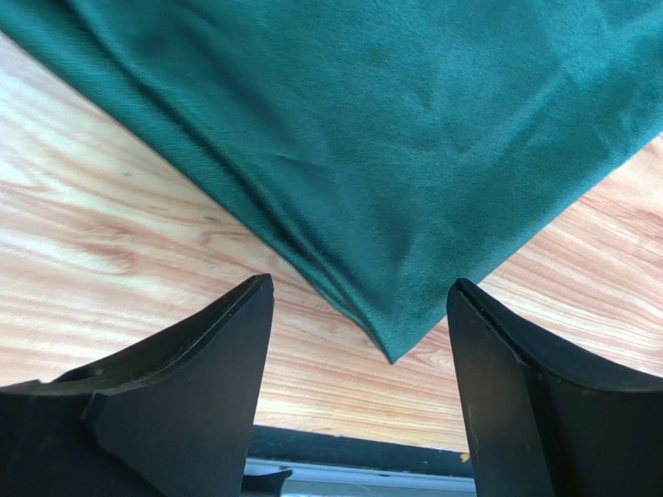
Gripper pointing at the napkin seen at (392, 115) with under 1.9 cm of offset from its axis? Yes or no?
No.
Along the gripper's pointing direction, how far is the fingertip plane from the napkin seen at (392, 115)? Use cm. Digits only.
4.9
